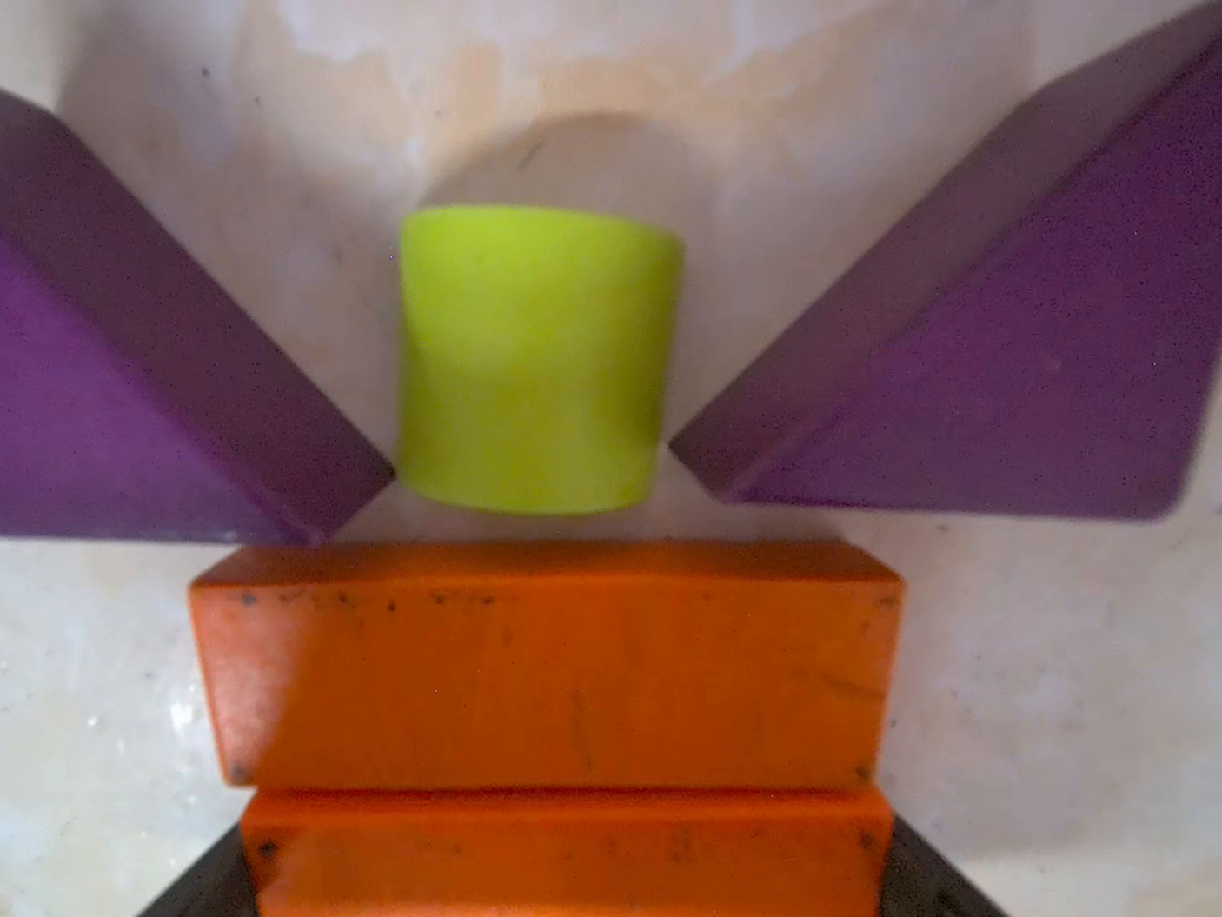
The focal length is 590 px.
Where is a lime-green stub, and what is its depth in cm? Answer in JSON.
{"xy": [536, 362], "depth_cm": 6.5}
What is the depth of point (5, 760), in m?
0.099
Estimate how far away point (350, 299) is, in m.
0.079
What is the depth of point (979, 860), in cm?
10.1
